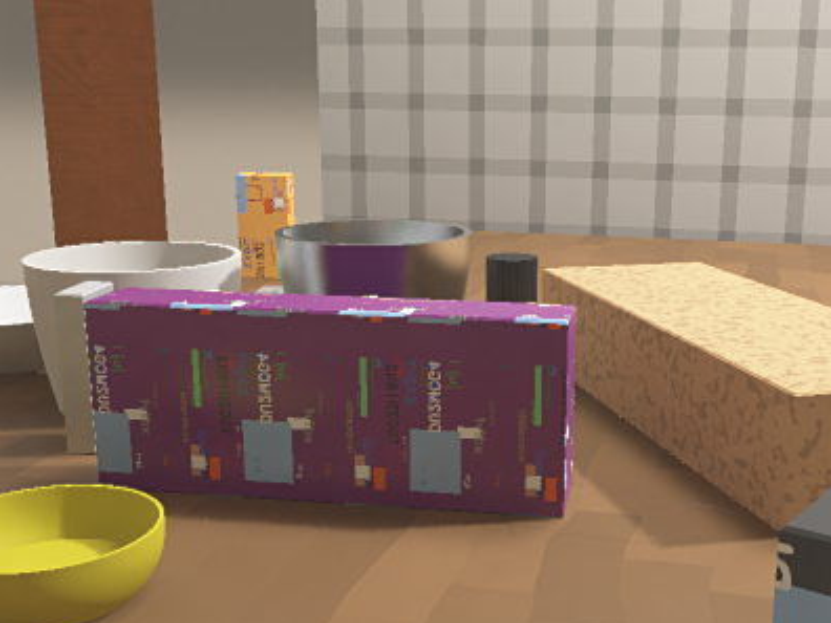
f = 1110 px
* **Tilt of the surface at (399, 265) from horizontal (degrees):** 85
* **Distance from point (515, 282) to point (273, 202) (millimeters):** 181
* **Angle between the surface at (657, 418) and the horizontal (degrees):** 90
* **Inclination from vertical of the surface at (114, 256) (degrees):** 3
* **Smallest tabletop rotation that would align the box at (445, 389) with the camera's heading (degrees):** 77
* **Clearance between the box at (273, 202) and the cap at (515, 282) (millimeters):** 148
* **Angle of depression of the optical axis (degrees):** 12
